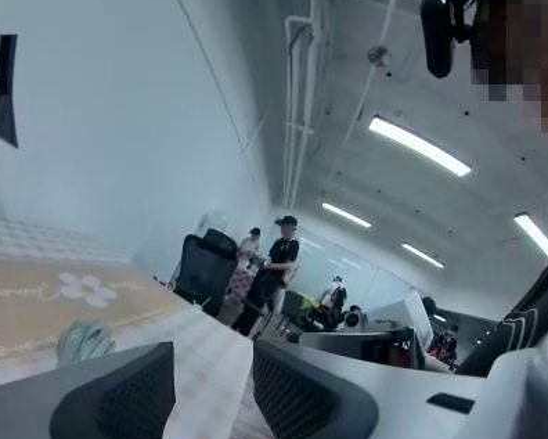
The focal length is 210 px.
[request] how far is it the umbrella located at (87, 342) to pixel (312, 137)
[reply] 437 centimeters.
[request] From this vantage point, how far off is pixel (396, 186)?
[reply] 439 centimeters.
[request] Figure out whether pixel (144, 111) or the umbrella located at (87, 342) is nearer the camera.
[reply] The umbrella located at (87, 342).
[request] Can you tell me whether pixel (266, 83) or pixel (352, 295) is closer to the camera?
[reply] Pixel (266, 83).
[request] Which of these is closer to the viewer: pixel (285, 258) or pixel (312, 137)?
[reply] Pixel (285, 258).
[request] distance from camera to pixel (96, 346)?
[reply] 20 centimeters.
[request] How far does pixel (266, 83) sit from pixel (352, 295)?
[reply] 485 centimeters.
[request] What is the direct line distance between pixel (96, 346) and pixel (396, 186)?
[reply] 515 centimeters.
